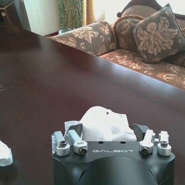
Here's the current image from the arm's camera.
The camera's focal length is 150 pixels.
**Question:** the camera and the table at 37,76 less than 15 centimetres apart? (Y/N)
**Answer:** N

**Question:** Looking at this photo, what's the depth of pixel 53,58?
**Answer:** about 42.5 centimetres

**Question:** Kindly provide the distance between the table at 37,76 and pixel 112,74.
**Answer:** about 17.5 centimetres

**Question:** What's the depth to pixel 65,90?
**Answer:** about 31.5 centimetres

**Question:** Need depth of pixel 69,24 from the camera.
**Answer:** about 193.2 centimetres

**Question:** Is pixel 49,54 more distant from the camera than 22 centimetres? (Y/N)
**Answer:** Y

